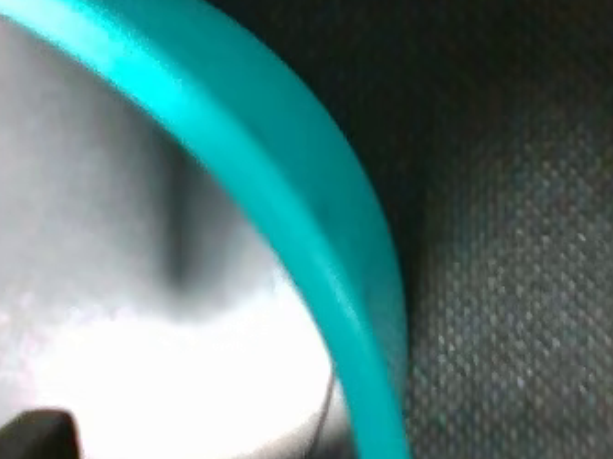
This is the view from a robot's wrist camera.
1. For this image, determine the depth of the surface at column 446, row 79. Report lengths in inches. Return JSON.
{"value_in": 6.0}
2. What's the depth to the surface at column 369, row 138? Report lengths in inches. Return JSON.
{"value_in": 6.1}
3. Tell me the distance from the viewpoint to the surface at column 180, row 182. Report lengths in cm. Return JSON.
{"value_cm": 15.9}
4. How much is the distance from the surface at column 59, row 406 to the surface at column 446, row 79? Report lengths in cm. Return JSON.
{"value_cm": 7.6}
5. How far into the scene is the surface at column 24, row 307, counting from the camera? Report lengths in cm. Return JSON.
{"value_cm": 16.7}
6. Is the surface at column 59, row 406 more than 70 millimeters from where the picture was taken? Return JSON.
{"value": true}
